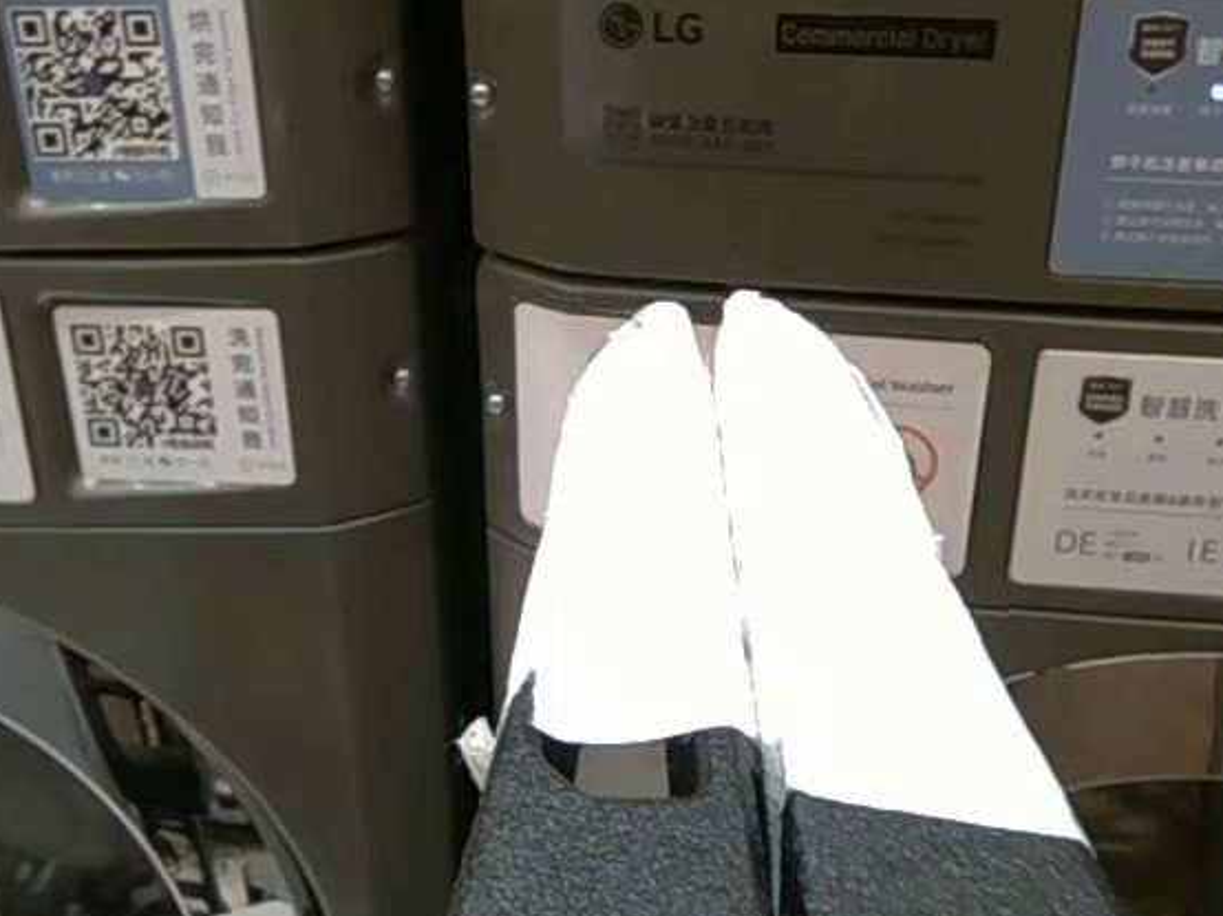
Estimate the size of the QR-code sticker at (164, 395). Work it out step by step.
Actual size ≈ 9.7 cm
Endpoints: (68, 398), (285, 393)
Size in pixels = √((285 - 68)² + (398 - 393)²) = 217 px
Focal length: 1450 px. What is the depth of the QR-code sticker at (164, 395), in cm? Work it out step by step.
Depth = focal length × actual size / size in pixels = 1450 × 9.7 / 217 = 64.8 cm
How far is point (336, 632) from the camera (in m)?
0.696
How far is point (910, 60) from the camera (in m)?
0.512
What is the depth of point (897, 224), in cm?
53.9
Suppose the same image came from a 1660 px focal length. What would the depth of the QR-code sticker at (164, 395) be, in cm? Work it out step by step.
Depth = focal length × actual size / size in pixels = 1660 × 9.7 / 217 = 74.2 cm
